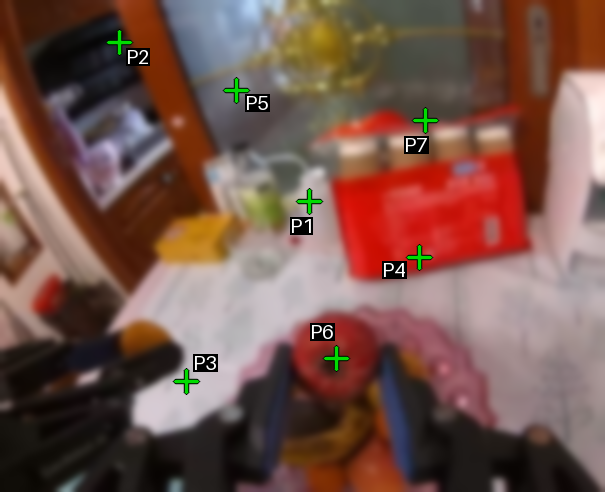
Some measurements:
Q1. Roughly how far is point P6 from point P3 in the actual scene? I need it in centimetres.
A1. About 42.2 centimetres, straight-line.

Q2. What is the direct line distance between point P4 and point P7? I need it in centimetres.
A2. I get 26.0 centimetres.

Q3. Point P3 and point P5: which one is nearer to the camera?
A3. Point P3 is closest.

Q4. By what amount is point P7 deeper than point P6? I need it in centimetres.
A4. It's 41.3 centimetres farther away.

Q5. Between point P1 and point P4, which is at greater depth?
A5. point P1

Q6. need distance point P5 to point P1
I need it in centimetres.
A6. Straight line: 29.1 centimetres.

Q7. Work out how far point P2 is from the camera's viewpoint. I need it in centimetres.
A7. Somewhere near 159.0 centimetres.

